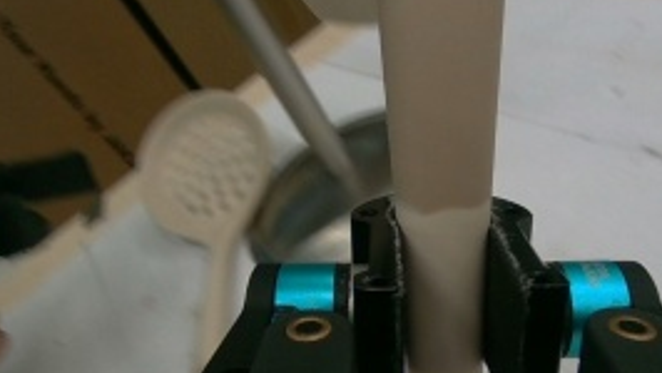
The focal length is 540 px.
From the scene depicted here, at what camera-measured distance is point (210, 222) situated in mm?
368

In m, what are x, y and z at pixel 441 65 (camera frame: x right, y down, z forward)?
(0.015, -0.016, 0.072)

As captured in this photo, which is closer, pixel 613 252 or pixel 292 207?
pixel 613 252

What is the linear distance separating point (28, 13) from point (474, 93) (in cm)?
180.9

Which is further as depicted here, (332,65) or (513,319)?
(332,65)

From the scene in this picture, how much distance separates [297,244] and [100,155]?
66.59 inches

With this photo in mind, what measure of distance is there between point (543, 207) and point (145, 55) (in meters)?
1.730

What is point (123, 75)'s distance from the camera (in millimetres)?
1778

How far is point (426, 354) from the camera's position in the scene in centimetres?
9.1

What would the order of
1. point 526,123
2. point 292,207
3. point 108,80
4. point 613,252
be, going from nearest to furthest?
point 613,252 → point 526,123 → point 292,207 → point 108,80

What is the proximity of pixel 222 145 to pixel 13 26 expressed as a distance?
1.504m

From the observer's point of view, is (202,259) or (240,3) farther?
(202,259)

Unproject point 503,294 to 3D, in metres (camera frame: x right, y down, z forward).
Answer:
(0.027, 0.017, 0.082)

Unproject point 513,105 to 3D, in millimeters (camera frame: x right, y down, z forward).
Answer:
(109, -48, 318)

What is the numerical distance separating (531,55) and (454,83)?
0.306m

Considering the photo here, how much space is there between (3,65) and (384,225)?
71.46 inches

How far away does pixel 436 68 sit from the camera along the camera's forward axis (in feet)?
0.236

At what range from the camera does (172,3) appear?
1762 millimetres

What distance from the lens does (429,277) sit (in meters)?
0.090

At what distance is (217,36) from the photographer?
1866mm

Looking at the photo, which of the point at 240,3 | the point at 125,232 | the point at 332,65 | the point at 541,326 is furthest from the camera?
the point at 332,65

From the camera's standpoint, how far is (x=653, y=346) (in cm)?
6.0

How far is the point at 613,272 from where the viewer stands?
7.7 cm
